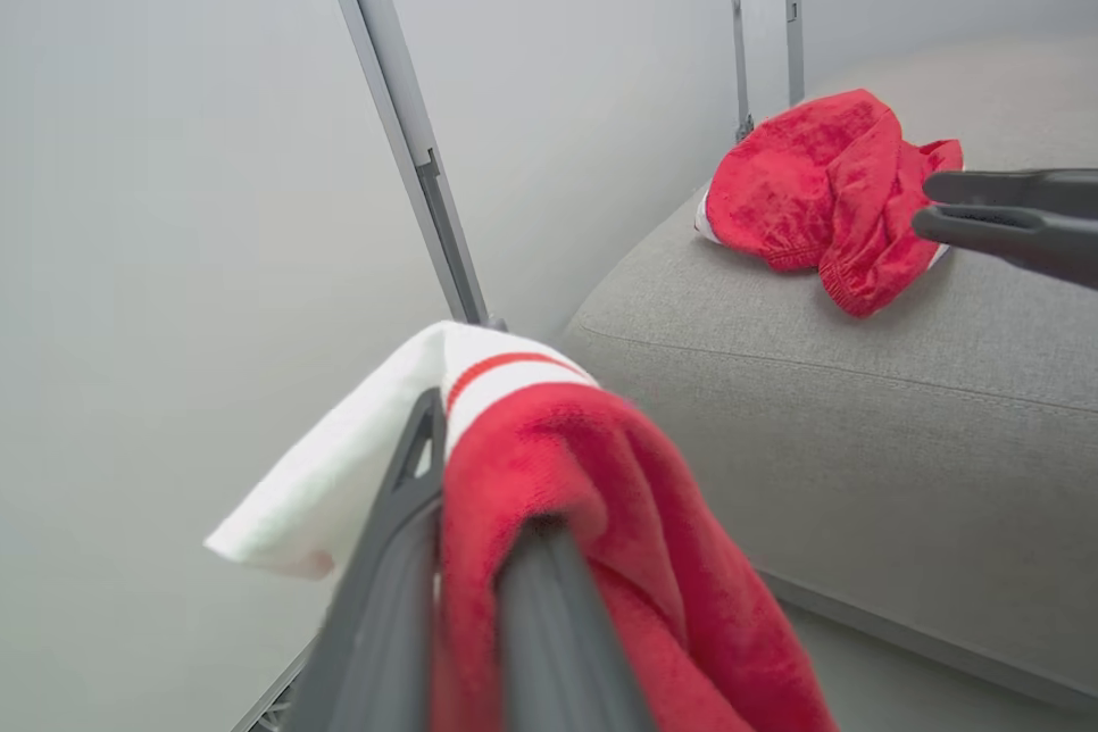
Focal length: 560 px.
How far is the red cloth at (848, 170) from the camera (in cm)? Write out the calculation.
Actual size: about 14.2 cm
Opposite edges: (794, 270), (885, 104)
Size in pixels = sqrt((885 - 794)^2 + (270 - 104)^2) = 189 px
Distance from the camera = focal length * actual size / size in pixels = 560 * 14.2 / 189 = 42.1 cm
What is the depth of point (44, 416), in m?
0.43
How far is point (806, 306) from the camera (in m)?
0.43
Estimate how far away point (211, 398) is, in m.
0.53
